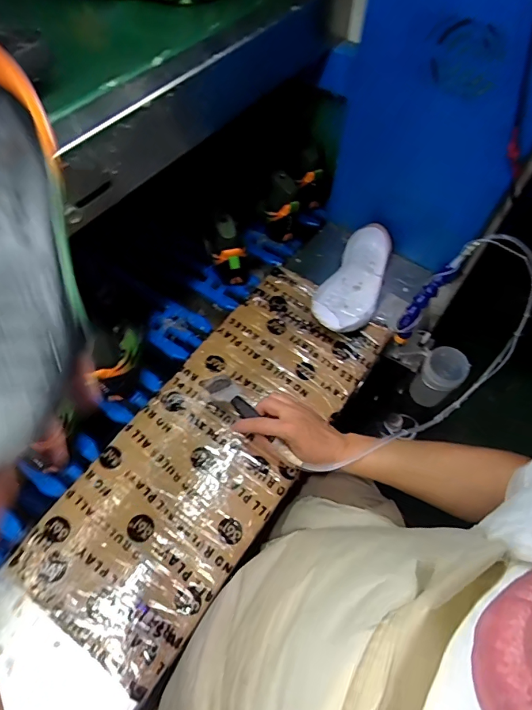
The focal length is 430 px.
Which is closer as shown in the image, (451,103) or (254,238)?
(451,103)

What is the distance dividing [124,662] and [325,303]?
0.556 meters

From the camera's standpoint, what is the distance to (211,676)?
444 millimetres

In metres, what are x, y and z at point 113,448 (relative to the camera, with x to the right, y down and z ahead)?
(-0.215, 0.131, 0.608)

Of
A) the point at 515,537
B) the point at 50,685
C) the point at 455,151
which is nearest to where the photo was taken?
the point at 515,537

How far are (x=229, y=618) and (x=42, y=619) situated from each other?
0.745ft

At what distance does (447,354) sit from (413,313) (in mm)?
155

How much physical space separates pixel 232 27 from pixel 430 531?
0.562m

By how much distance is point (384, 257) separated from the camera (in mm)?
815

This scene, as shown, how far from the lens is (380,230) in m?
0.817

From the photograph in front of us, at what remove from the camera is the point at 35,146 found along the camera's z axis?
29.5cm

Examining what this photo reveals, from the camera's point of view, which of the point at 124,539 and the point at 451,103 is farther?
the point at 451,103

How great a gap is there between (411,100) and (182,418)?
585mm

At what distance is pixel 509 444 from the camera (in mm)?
1574

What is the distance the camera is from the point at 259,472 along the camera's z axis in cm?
60.5

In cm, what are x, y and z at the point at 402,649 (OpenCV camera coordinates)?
(7.0, 15.0, 21.9)

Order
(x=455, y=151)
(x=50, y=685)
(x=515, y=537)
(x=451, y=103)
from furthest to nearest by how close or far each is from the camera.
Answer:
1. (x=455, y=151)
2. (x=451, y=103)
3. (x=50, y=685)
4. (x=515, y=537)

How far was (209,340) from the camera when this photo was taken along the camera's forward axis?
2.315 ft

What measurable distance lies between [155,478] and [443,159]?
29.62 inches

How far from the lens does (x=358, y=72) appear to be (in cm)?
65.9

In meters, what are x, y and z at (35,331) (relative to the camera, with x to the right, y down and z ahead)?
(-0.143, -0.015, 0.268)

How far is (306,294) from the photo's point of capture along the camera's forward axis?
770 millimetres
